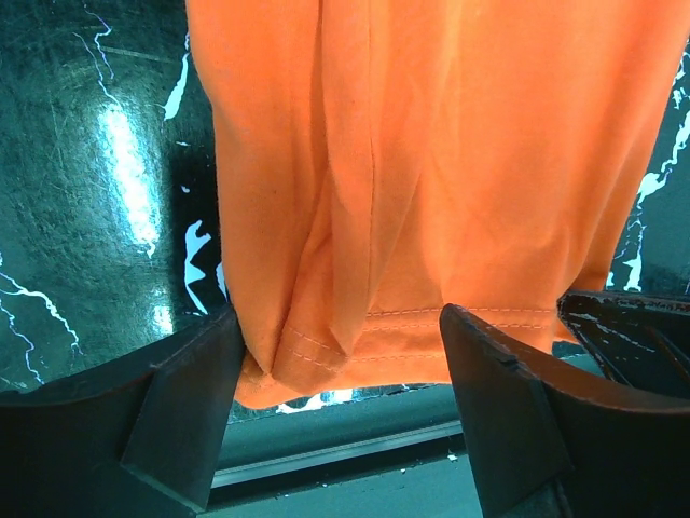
Suppose you drive the end effector forward by 1 cm. Would you still come up short of the orange cloth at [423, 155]? Reply YES or NO.
Answer:
YES
Please report the left/right offset of the orange cloth from the gripper.
Answer:
2.5 cm right to line up with the orange cloth.
